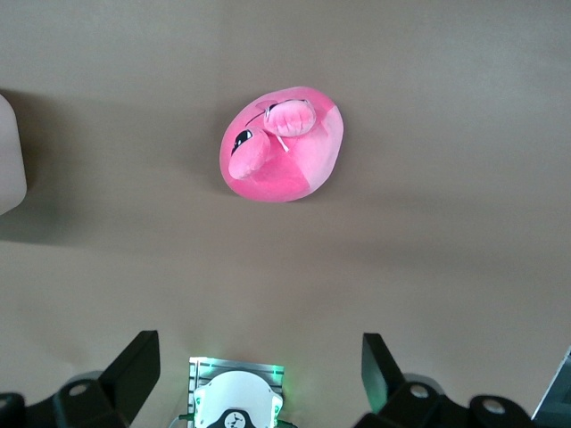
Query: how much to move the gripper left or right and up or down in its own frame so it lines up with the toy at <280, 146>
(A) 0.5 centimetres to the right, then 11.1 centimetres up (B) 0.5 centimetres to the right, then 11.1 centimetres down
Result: A
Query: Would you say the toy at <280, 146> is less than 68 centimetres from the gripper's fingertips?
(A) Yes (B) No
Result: A
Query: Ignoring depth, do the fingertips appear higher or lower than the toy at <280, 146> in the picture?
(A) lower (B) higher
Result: A
